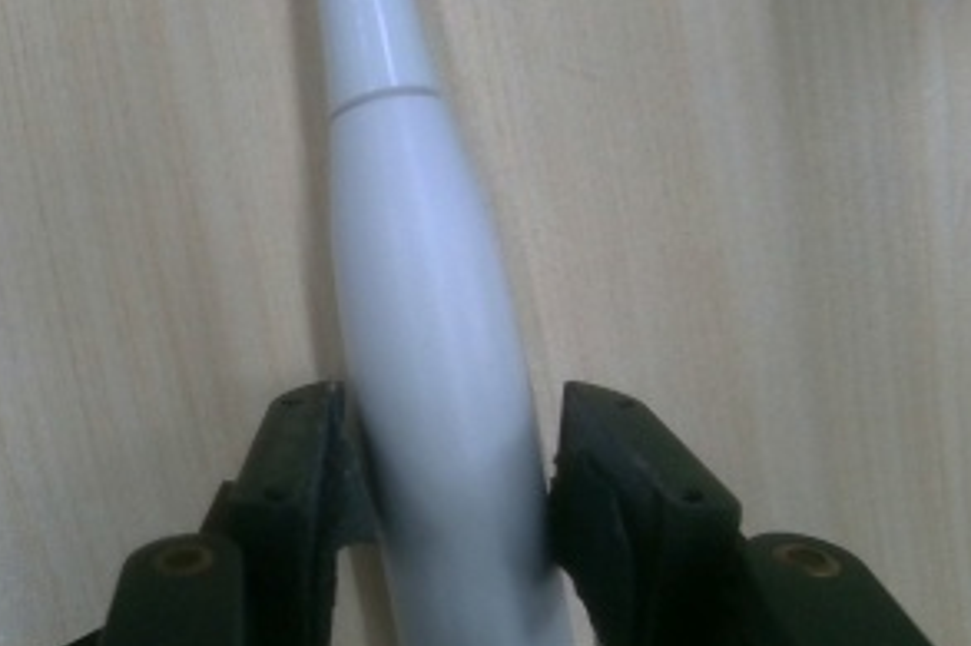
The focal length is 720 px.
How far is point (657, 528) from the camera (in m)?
0.070
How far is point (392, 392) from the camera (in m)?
0.088
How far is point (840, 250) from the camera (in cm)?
12.3
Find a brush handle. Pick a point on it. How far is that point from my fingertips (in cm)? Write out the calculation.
Where the fingertips would meet: at (440, 432), depth ≈ 11.2 cm
Brush handle: at (435, 359), depth ≈ 8.6 cm
Ahead = object depth − fingertip depth = 8.6 − 11.2 = -2.6 cm
Right of the fingertips ≈ -0.3 cm
Down from the fingertips ≈ -1.0 cm
Straight-line distance = √(ahead² + right² + down²) = √((-2.6)² + (-0.3)² + (-1.0)²) = 2.8 cm
